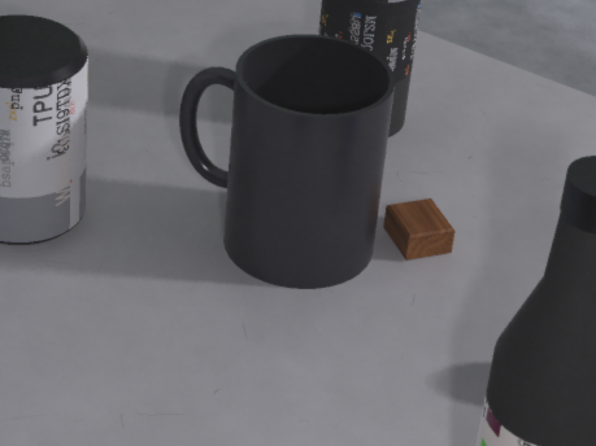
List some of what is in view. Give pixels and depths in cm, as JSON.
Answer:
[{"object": "mug", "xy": [299, 158], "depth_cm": 96.0}, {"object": "block", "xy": [418, 228], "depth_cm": 103.4}, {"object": "bottle", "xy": [561, 377], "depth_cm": 73.1}, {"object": "can", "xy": [18, 129], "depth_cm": 97.1}]

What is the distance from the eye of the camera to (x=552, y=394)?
0.73 m

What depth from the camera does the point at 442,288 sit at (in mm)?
1020

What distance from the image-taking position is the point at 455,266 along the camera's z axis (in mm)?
1038

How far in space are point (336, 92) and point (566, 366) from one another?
338 millimetres

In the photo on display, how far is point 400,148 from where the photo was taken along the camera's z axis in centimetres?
113.4

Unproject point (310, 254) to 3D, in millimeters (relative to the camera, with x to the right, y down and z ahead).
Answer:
(7, 17, 996)

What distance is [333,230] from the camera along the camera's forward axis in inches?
38.96

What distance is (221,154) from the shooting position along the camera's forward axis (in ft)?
3.65

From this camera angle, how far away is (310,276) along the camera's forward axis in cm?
100.5

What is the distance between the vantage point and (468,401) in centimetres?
94.4

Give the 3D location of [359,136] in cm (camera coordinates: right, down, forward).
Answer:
(3.2, -4.5, 96.0)
